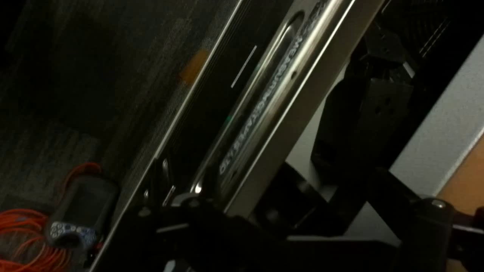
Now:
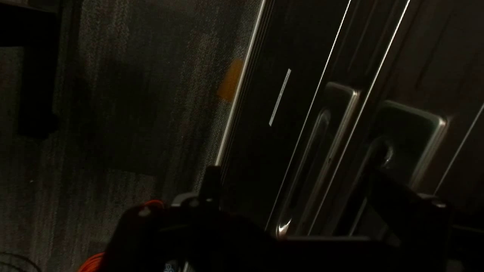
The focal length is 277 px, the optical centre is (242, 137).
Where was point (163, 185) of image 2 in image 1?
[105, 150]
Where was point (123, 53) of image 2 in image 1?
[98, 11]
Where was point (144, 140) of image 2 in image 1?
[97, 100]
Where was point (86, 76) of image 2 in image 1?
[54, 22]
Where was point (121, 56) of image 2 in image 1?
[95, 14]
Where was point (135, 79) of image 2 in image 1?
[103, 40]
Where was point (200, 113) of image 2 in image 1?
[159, 89]
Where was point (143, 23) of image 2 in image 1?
out of view
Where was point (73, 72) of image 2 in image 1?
[40, 15]
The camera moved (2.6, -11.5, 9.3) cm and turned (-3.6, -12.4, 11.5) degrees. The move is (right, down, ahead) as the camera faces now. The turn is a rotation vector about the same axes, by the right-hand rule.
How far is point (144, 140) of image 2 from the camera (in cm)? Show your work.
Same point in image 1: (97, 100)
Lens distortion: small
Without the rotation = (97, 100) rotated by (3.6, 12.4, -11.5) degrees = (160, 108)
Disparity in y = 108 − 140 = -32 px
Pixels from centre = 108 − 137 = -29 px
Depth = (focal length × move down − pixels from centre × move ahead) / disparity = (277 × (-11.5) − (-29) × 9.3) / (-32) = (-3185.5 − (-269.7)) / (-32) = -2915.8 / (-32) = 91.1 cm
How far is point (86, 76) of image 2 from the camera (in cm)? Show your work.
Same point in image 1: (54, 22)
Lens distortion: small
Without the rotation = (54, 22) rotated by (3.6, 12.4, -11.5) degrees = (110, 47)
Disparity in y = 47 − 76 = -29 px
Pixels from centre = 47 − 137 = -90 px
Depth = (focal length × move down − pixels from centre × move ahead) / disparity = (277 × (-11.5) − (-90) × 9.3) / (-29) = (-3185.5 − (-837)) / (-29) = -2348.5 / (-29) = 81.0 cm
